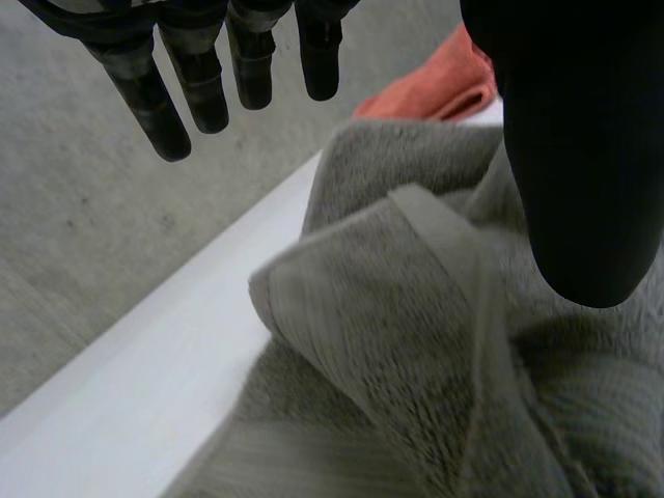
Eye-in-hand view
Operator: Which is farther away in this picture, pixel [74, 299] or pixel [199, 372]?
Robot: pixel [74, 299]
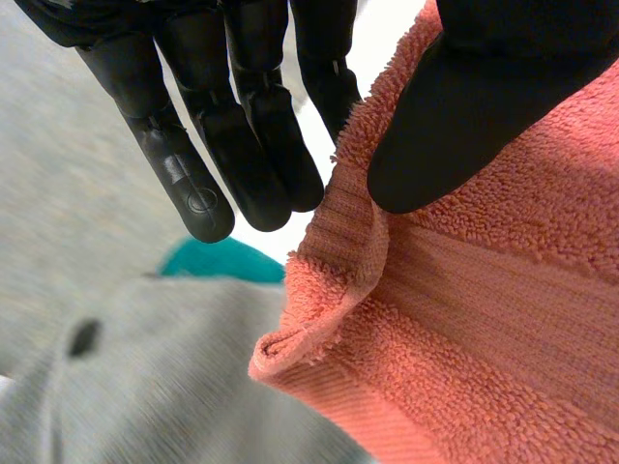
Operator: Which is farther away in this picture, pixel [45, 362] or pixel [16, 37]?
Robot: pixel [16, 37]
